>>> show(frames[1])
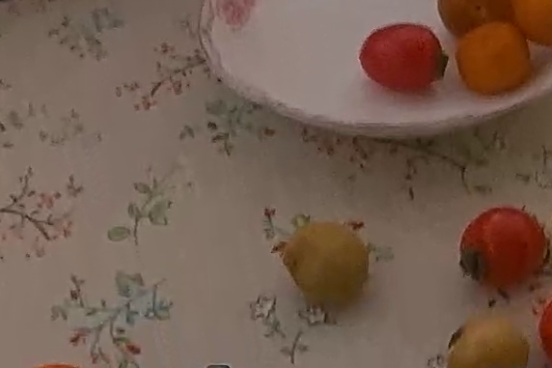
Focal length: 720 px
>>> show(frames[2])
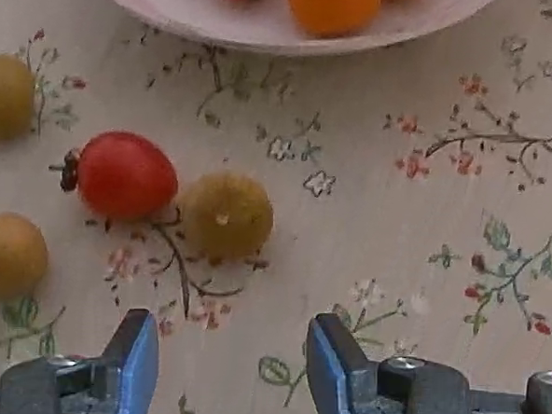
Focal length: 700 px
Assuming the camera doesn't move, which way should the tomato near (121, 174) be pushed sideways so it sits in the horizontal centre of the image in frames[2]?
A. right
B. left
A
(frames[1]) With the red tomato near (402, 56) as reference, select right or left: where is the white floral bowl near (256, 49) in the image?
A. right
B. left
B
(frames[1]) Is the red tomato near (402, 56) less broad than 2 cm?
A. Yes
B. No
B
